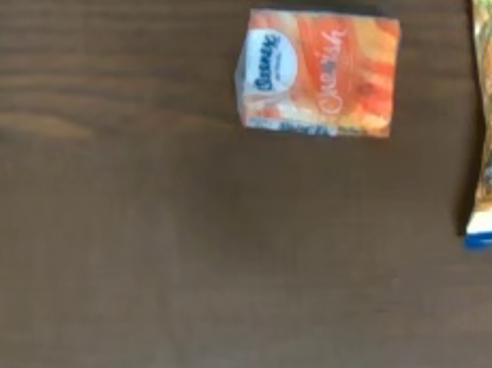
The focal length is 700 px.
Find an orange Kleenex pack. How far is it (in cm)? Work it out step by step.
Position in the image: (319, 58)
Edges: (239, 66), (394, 80)
Size in pixels = √((394 − 239)² + (80 − 66)²) = 156 px
Real size ≈ 7.3 cm
Distance from the camera = focal length × real size / size in pixels = 700 × 7.3 / 156 = 32.8 cm
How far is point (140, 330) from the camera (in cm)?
34.2
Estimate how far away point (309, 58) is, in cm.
32.6
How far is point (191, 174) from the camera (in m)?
0.350
